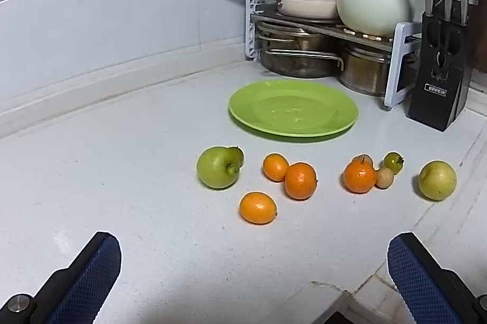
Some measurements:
If a lid made to fit the green apple located at column 218, row 166 were put over the white pot located at column 373, row 0, would it be too small?
=> yes
Should a rope on the white pot located at column 373, row 0 be pulled rightwards to centre it in the frame?
=> no
Comparing the green apple located at column 218, row 166 with the white pot located at column 373, row 0, is it an error to call the green apple located at column 218, row 166 the smaller one?
=> no
